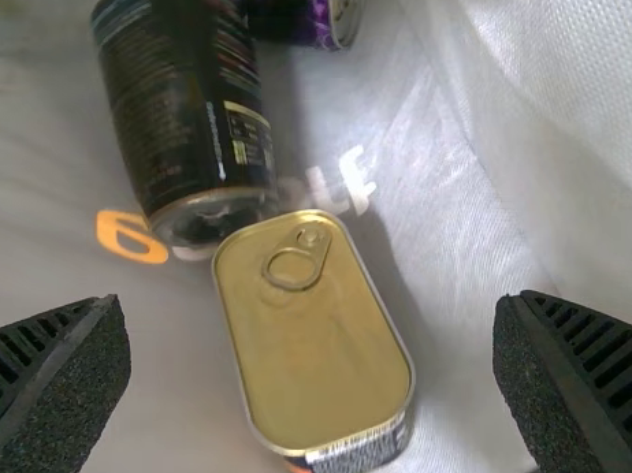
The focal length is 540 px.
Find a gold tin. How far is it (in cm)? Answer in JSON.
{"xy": [308, 335], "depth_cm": 19.7}
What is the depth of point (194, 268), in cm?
27.1
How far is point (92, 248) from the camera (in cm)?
28.0
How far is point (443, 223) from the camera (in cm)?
26.4
